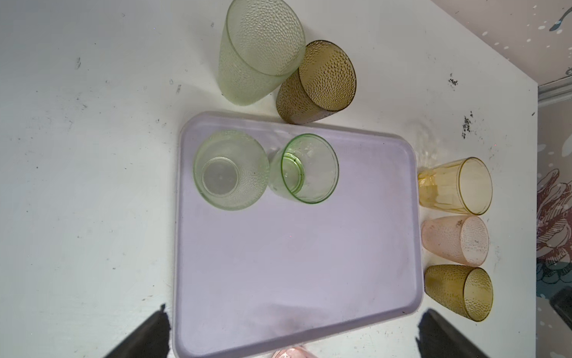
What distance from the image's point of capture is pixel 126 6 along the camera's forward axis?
0.986ft

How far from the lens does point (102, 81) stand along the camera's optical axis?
0.286 m

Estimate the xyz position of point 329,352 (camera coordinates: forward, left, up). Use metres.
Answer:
(0.364, -0.061, -0.227)

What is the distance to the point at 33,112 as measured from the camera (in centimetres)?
26.1

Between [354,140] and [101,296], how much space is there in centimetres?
37.0

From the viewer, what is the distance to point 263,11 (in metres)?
0.258

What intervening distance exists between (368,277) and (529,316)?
46.7cm

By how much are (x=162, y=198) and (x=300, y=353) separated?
23.7cm

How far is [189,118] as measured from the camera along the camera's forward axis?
31.7 centimetres

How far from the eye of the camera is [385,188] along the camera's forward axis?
0.427 metres

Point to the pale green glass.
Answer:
[232, 170]

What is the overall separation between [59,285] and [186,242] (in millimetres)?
117

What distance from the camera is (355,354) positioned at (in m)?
0.381

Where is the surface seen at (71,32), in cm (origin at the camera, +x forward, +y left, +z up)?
(27.8, 22.7, 14.5)

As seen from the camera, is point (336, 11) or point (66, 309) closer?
point (66, 309)

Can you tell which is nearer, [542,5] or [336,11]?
[336,11]

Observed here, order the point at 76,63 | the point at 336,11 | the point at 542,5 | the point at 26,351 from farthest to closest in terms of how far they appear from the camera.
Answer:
1. the point at 542,5
2. the point at 336,11
3. the point at 76,63
4. the point at 26,351

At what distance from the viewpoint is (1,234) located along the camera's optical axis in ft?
0.804
